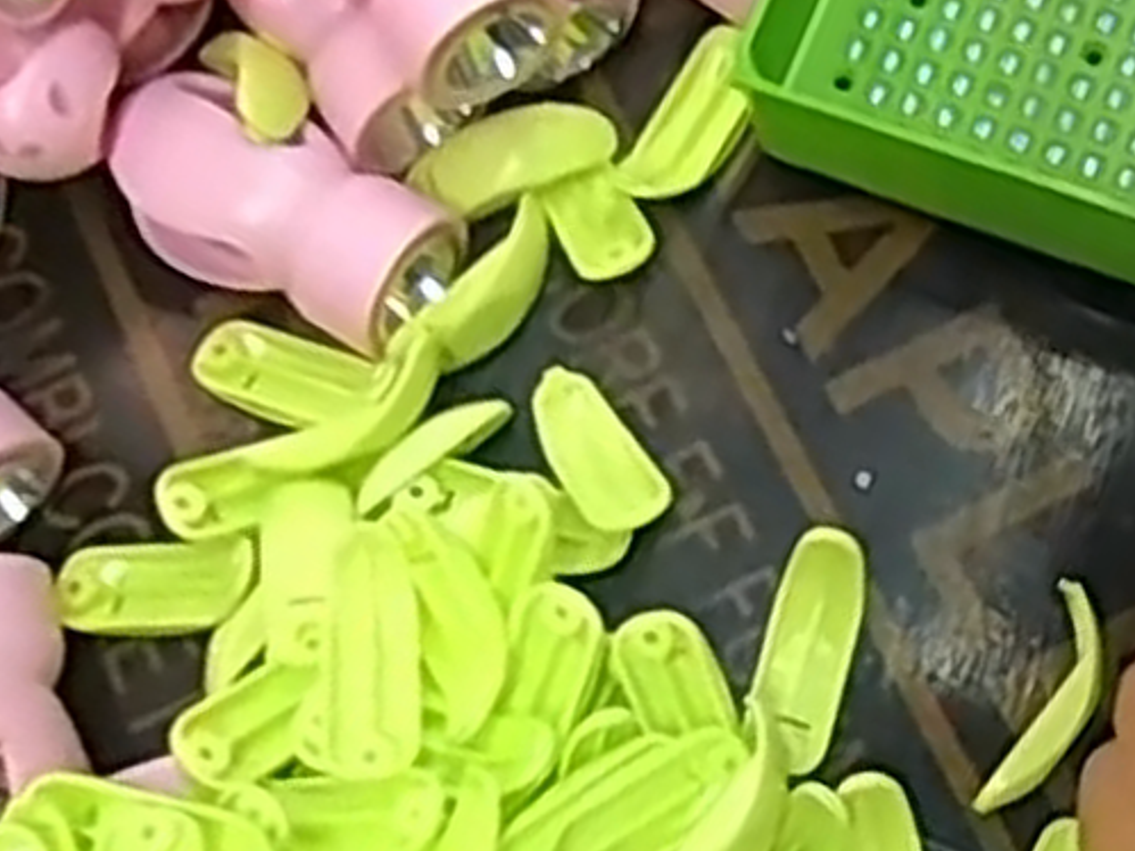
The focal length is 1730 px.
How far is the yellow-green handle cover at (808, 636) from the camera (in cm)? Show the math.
Edges: (848, 533), (787, 769)
Physical span ≈ 4.3 cm
Span in pixels = √((848 − 787)² + (769 − 533)²) = 244 px
Distance = focal length × physical span ÷ span in pixels = 1730 × 4.3 ÷ 244 = 30.5 cm
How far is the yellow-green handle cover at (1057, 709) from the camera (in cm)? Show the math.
Edges: (1078, 582), (985, 816)
Physical span ≈ 4.4 cm
Span in pixels = √((1078 − 985)² + (816 − 582)²) = 252 px
Distance = focal length × physical span ÷ span in pixels = 1730 × 4.4 ÷ 252 = 30.2 cm
